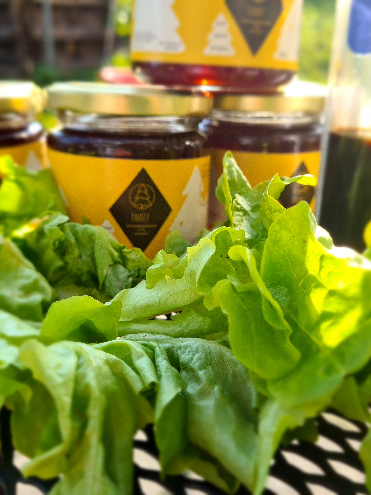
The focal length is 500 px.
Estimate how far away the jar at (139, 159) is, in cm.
26.2
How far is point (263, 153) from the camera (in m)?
0.291
